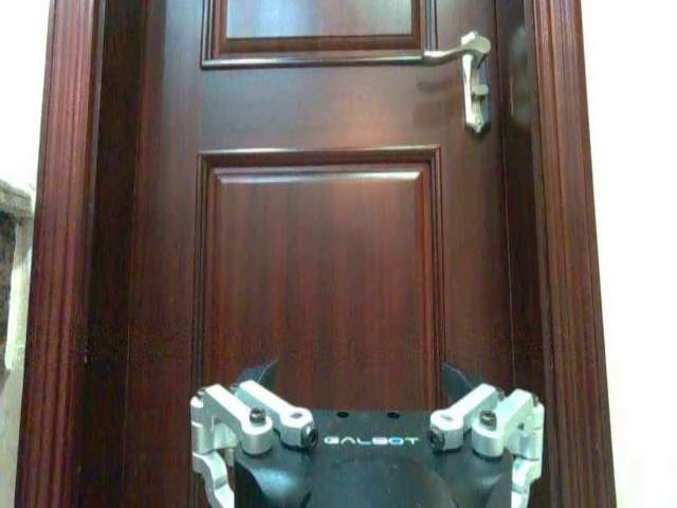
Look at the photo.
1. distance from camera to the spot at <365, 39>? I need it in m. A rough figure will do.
Maybe 0.65 m.
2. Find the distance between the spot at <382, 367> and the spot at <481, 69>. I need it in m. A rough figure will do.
That's roughly 0.44 m.
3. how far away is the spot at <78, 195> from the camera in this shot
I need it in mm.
That's 503 mm.
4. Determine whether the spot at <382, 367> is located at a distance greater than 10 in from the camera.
Yes.
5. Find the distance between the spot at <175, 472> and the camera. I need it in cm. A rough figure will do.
Roughly 58 cm.
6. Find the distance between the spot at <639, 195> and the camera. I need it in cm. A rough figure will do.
The camera is 52 cm from the spot at <639, 195>.
